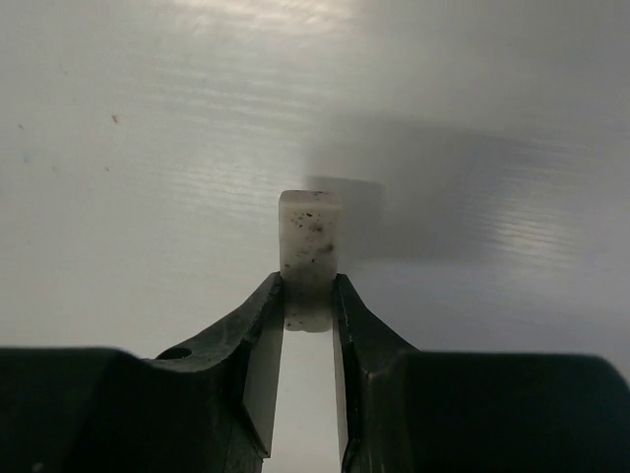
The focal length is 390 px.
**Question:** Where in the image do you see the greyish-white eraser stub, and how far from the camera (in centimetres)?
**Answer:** (309, 236), 13 cm

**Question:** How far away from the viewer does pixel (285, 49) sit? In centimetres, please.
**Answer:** 13 cm.

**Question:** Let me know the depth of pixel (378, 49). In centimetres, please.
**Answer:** 12 cm.

